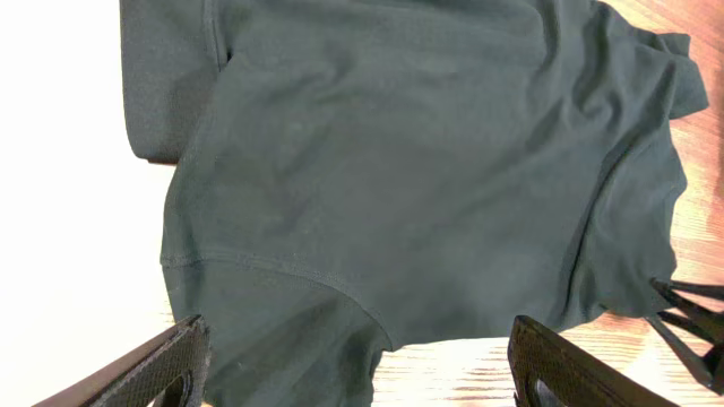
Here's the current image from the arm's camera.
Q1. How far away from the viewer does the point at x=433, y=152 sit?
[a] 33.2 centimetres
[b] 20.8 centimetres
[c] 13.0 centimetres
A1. a

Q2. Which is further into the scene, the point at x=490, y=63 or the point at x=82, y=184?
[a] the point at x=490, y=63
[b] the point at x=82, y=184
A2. a

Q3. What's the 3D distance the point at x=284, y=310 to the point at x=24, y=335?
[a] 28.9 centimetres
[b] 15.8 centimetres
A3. b

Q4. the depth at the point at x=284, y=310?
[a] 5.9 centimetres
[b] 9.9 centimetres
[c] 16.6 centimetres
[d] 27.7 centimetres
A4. d

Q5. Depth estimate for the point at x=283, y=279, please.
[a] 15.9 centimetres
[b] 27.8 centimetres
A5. b

